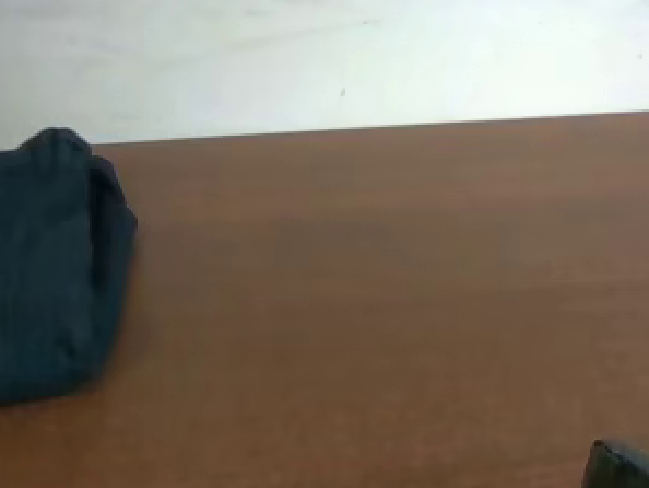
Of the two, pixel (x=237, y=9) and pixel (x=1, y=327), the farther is pixel (x=237, y=9).
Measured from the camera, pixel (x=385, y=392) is 35.5 cm away.
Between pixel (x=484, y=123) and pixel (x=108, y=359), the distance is 41.5 cm.
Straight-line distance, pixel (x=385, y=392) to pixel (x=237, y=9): 34.7 cm.
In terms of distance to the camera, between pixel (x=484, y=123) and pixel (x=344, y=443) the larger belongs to pixel (x=484, y=123).
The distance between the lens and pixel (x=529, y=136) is 62.5 cm.
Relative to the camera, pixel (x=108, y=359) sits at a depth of 36.6 cm.
